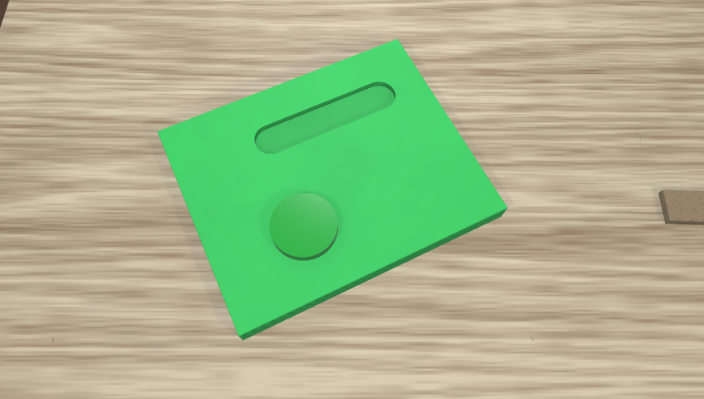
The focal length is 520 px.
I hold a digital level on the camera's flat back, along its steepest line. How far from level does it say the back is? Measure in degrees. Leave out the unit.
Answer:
23
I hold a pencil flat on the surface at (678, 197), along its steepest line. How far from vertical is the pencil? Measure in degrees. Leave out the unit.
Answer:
90
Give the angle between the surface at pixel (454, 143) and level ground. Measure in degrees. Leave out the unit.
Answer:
0
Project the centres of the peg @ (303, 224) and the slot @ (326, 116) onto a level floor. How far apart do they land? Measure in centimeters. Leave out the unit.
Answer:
10
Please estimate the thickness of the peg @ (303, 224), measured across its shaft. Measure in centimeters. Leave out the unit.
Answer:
5
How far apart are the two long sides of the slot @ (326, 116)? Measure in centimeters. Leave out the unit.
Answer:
3
